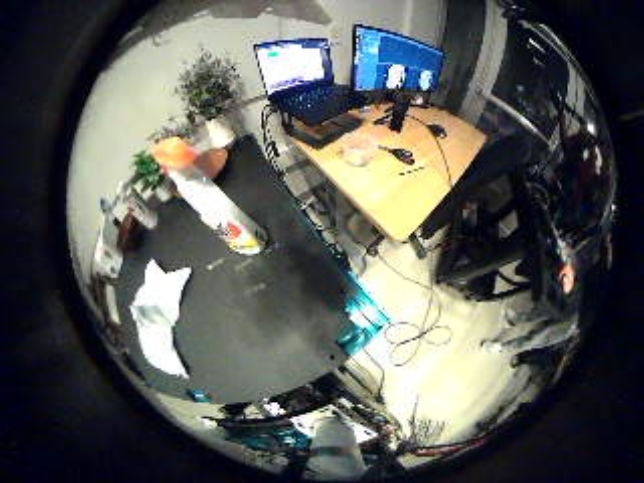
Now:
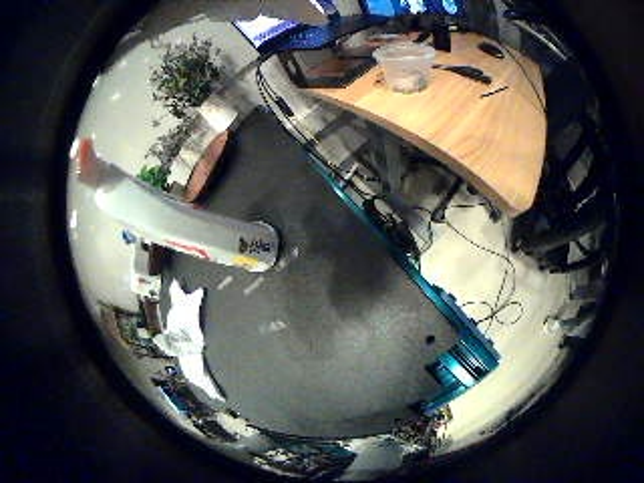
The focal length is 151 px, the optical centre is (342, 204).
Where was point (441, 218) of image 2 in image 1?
[375, 252]
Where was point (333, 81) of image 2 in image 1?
[311, 139]
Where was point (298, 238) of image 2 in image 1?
[279, 237]
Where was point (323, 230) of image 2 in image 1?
[293, 235]
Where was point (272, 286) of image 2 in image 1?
[259, 267]
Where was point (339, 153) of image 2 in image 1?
[300, 186]
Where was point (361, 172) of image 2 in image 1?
[315, 204]
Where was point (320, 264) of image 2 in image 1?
[290, 251]
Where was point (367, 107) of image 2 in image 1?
[327, 169]
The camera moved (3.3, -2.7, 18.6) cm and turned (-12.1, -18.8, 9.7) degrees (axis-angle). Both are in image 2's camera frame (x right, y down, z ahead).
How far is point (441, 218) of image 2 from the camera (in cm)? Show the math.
Same point in image 1: (375, 252)
Lens distortion: too large to triangulate
Estimated depth: about 78.9 cm
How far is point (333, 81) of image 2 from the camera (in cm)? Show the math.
Same point in image 1: (311, 139)
Lens distortion: too large to triangulate
Estimated depth: about 33.8 cm
